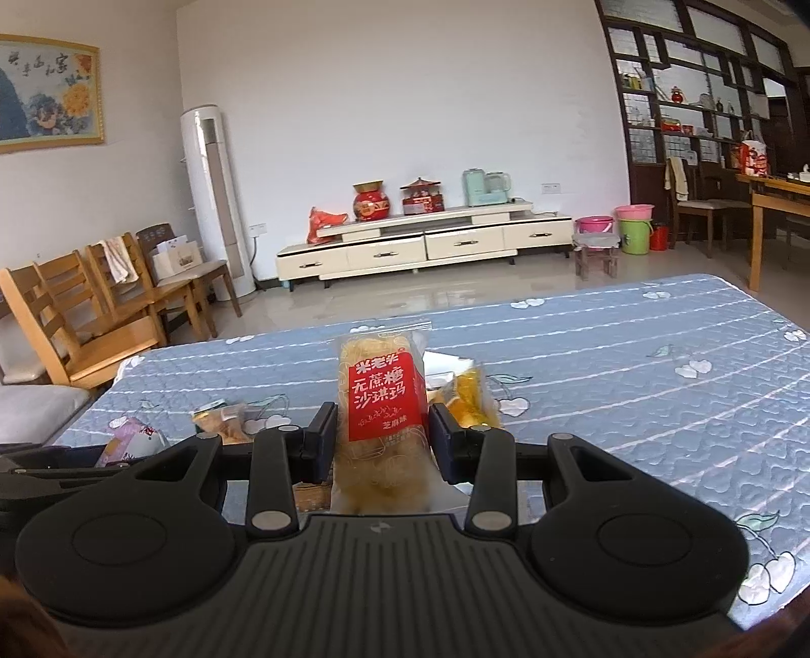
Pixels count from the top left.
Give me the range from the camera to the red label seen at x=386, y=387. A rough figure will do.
Approx. 5 in
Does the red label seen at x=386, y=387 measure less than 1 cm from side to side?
No
